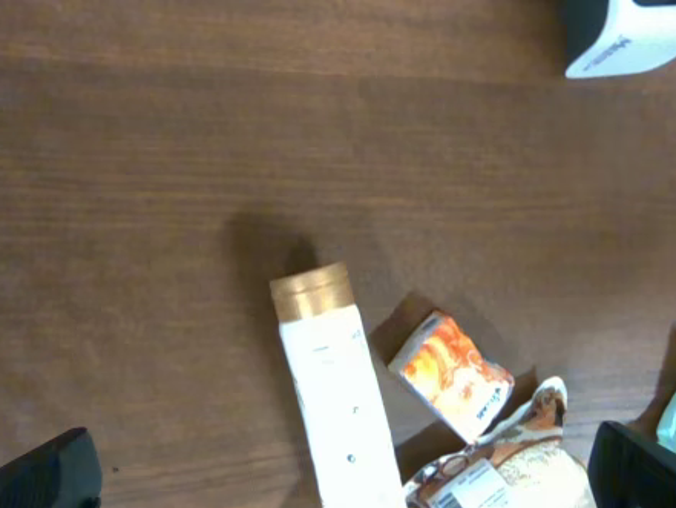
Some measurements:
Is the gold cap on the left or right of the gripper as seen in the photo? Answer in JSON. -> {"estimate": "left"}
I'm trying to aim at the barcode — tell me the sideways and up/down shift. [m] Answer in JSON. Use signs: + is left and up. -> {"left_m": -0.066, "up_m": -0.202}
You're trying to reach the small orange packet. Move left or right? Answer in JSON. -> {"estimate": "right"}
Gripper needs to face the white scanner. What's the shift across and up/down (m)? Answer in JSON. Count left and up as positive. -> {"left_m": -0.182, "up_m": 0.072}
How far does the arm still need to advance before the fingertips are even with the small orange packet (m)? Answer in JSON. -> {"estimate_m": 0.191}
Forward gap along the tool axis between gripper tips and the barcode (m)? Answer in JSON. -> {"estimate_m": 0.152}
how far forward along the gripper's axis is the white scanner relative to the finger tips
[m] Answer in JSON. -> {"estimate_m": 0.282}
